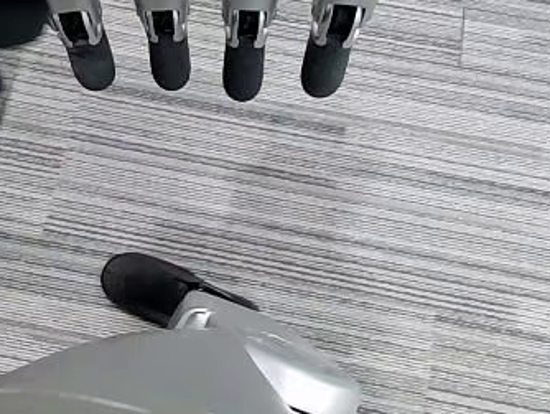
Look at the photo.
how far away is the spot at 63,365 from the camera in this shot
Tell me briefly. Measured from the camera, the spot at 63,365 is 6.3 inches away.
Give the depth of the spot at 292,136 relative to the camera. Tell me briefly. Measured from the camera, the spot at 292,136 is 24.0 inches away.
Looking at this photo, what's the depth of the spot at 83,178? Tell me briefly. From where the picture was taken, the spot at 83,178 is about 22.2 inches away.
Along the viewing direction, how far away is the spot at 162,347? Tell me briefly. Measured from the camera, the spot at 162,347 is 8.5 inches away.
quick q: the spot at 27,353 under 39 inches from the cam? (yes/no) Yes.
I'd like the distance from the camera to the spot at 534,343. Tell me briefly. The spot at 534,343 sits 23.5 inches from the camera.
